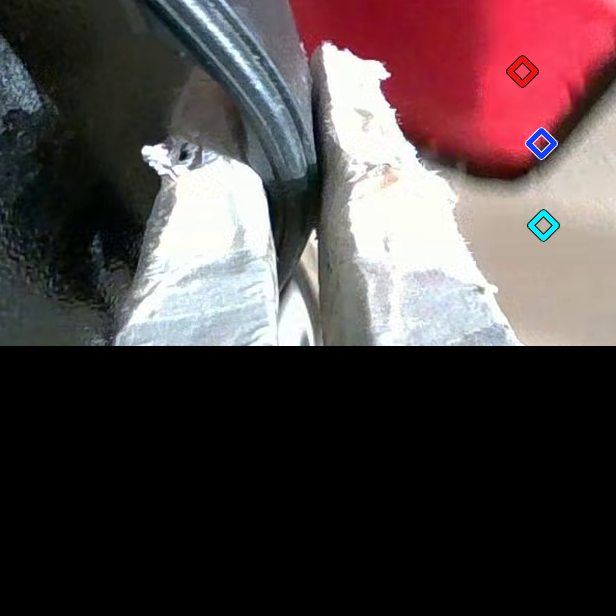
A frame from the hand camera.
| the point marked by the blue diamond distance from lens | 299 millimeters |
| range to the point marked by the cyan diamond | 353 millimeters |
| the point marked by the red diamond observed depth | 267 millimeters |
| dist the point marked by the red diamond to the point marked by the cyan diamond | 113 millimeters |
